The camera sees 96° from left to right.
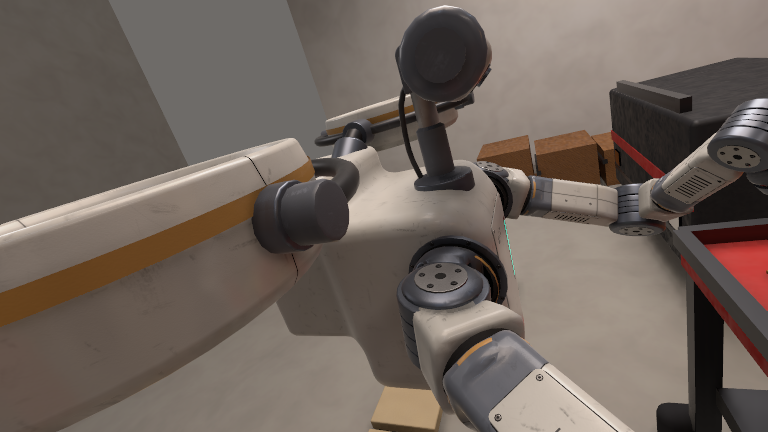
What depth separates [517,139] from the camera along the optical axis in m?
3.805

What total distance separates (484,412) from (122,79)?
7640 mm

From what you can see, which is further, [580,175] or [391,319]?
[580,175]

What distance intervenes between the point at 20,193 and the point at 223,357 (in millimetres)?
4395

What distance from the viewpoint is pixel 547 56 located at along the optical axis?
3938 mm

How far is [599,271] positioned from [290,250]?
236.6 cm

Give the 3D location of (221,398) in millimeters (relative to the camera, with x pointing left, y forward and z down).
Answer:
(956, 2029, 1074)

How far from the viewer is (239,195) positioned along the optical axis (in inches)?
6.80

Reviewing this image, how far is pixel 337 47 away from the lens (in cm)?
471.3

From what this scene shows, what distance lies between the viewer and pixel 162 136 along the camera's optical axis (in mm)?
6360

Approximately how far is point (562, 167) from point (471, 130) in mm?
1538

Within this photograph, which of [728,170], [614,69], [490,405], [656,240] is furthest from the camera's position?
[614,69]

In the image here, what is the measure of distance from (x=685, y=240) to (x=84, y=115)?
7.131m

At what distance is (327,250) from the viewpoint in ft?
1.386

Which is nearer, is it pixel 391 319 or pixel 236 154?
pixel 236 154

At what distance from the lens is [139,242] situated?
0.456 feet

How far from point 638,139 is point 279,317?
8.850ft

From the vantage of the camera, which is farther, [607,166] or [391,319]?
[607,166]

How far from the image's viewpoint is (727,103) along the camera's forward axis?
1360mm

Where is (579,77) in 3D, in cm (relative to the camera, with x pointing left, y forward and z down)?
(-221.8, 391.4, -157.2)

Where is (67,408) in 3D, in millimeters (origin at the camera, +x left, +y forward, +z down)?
(125, 136, 76)

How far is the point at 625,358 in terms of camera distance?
1499 millimetres

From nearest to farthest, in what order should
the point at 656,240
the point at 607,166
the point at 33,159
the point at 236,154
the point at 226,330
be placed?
the point at 226,330
the point at 236,154
the point at 656,240
the point at 607,166
the point at 33,159
